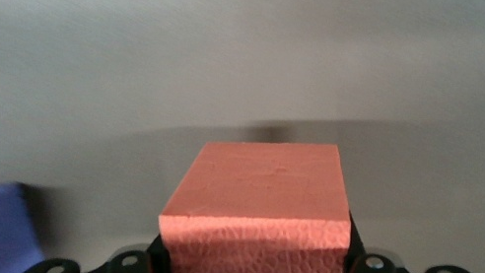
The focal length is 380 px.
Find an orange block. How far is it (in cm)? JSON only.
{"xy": [255, 222], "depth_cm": 11.8}
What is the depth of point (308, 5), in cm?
19.9
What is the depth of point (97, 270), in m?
0.115
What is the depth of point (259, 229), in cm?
11.9
